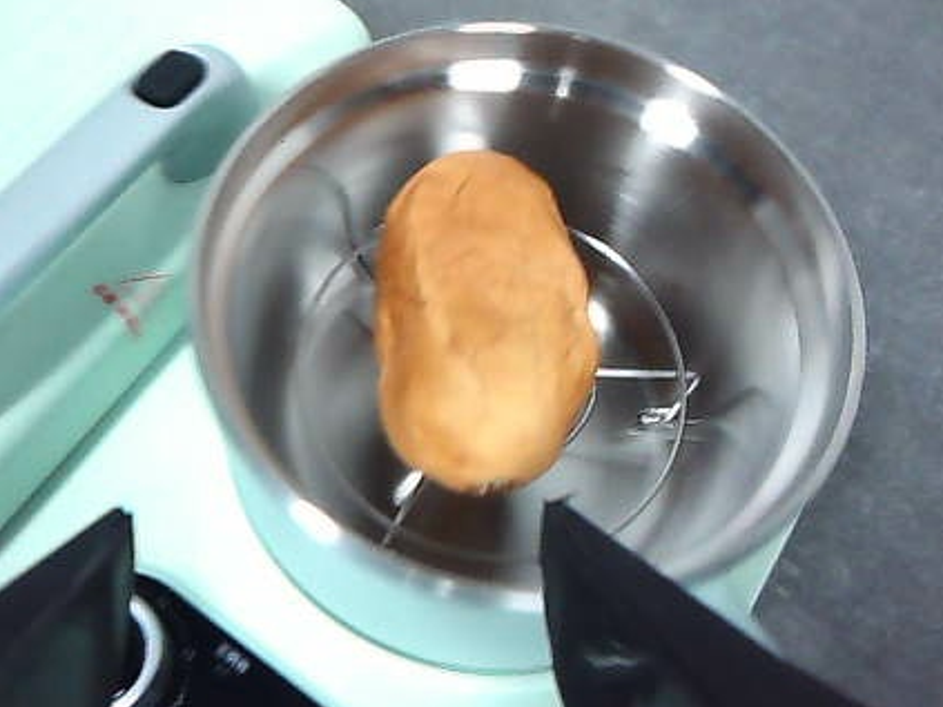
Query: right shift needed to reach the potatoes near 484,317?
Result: yes
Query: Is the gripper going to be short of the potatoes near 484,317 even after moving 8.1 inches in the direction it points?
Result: no
